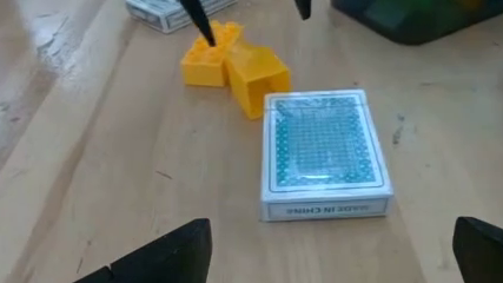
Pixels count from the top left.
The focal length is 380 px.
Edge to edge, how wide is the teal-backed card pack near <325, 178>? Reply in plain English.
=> The real width of the teal-backed card pack near <325, 178> is roughly 64 mm.
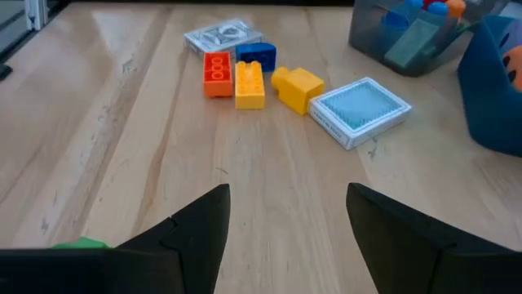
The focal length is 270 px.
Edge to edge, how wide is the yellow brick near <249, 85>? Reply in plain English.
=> The real width of the yellow brick near <249, 85> is roughly 30 mm.
